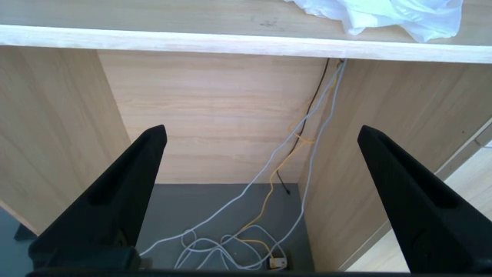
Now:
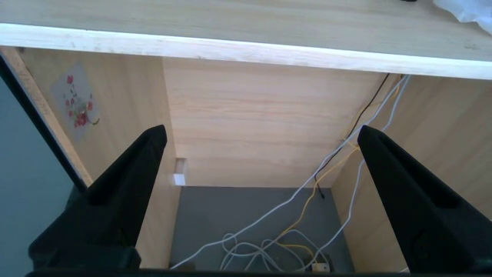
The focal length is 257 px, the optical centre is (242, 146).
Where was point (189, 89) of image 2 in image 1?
[132, 86]
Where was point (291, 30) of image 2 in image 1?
[78, 11]
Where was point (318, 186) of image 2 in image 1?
[282, 181]
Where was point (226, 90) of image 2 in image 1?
[168, 86]
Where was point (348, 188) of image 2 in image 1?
[308, 183]
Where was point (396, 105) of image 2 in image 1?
[338, 96]
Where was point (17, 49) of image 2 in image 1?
out of view
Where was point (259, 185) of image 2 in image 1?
[224, 181]
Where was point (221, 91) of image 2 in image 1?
[163, 87]
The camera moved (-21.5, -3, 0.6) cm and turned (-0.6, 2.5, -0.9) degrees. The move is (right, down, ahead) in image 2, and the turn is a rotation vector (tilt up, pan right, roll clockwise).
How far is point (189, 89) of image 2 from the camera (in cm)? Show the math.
In image 1: (132, 86)
Lens distortion: small
Without the rotation = (132, 86) rotated by (0.6, -2.5, 0.9) degrees = (119, 80)
Parallax in x = 119 - 189 = -70 px
Pixels from centre = 119 - 242 = -123 px
Depth = (focal length · move right - pixels from centre · move ahead) / parallax = (257 · (-21.5) - (-123) · 0.6) / (-70) = (-5525.5 - (-73.8)) / (-70) = -5451.7 / (-70) = 77.9 cm
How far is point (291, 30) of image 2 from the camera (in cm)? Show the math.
In image 1: (78, 11)
Lens distortion: small
Without the rotation = (78, 11) rotated by (0.6, -2.5, 0.9) degrees = (63, 1)
Parallax in x = 63 - 291 = -228 px
Pixels from centre = 63 - 242 = -179 px
Depth = (focal length · move right - pixels from centre · move ahead) / parallax = (257 · (-21.5) - (-179) · 0.6) / (-228) = (-5525.5 - (-107.4)) / (-228) = -5418.1 / (-228) = 23.8 cm
